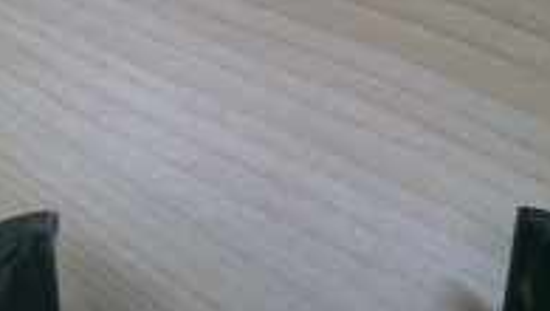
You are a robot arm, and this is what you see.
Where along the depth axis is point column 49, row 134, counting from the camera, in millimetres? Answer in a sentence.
Looking through the camera, point column 49, row 134 is about 129 millimetres away.

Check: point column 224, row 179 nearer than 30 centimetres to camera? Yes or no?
yes

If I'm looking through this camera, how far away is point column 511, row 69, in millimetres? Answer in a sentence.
The range from the camera to point column 511, row 69 is 147 millimetres.

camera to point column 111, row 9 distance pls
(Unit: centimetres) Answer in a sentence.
Along the camera's viewing axis, point column 111, row 9 is 14.9 centimetres out.

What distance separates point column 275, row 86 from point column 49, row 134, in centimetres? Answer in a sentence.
Point column 275, row 86 and point column 49, row 134 are 5.0 centimetres apart.

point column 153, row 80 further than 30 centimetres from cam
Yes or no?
no

